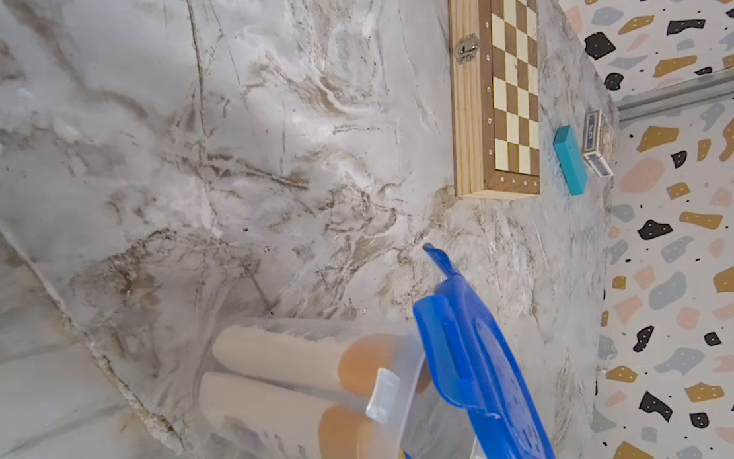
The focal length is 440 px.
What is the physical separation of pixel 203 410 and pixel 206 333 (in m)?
0.040

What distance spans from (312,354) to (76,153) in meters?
0.140

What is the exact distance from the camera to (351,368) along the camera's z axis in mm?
156

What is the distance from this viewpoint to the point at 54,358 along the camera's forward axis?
0.568 ft

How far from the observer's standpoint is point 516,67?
0.494 meters

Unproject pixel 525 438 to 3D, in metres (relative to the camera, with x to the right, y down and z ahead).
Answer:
(0.055, 0.071, 0.163)

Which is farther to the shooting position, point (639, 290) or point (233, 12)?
point (639, 290)

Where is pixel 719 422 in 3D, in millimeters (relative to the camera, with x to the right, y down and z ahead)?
(495, 266, 713)

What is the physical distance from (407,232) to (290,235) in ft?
0.436

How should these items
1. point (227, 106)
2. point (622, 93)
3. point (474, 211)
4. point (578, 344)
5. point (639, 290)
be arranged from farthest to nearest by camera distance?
point (622, 93) → point (639, 290) → point (578, 344) → point (474, 211) → point (227, 106)

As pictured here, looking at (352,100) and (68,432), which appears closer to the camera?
(68,432)

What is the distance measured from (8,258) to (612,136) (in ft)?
2.731

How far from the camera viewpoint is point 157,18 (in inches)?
9.19

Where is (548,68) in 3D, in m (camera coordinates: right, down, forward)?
(0.215, -0.179, 0.649)

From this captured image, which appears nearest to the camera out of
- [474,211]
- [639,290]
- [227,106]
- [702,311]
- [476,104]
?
[227,106]

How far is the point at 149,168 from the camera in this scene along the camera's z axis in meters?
0.220

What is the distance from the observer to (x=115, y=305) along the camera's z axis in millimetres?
197

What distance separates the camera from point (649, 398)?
30.02 inches

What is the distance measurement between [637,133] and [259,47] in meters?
0.800

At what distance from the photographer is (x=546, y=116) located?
25.22 inches

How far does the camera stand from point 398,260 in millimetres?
380

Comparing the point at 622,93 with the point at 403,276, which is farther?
the point at 622,93

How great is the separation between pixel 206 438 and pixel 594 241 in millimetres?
706
